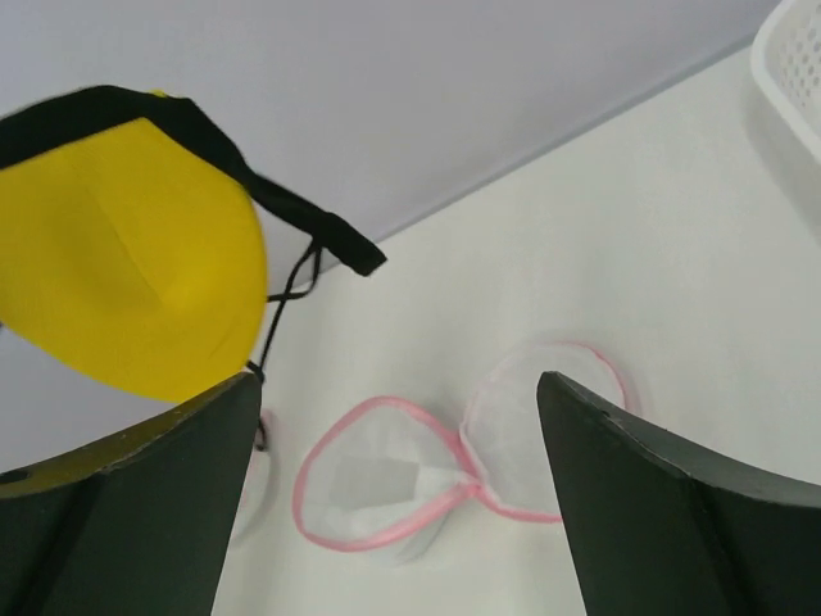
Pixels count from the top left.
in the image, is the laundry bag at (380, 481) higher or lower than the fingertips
The laundry bag at (380, 481) is lower in the image.

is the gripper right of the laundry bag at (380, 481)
Yes.

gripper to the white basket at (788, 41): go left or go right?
It's right for the white basket at (788, 41).

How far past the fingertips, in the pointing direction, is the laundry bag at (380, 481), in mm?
114 millimetres forward.

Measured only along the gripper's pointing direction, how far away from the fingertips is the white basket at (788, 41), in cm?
That'd be 31.2 centimetres.

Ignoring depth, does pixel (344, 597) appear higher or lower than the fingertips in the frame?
In the frame, pixel (344, 597) appears lower than the fingertips.

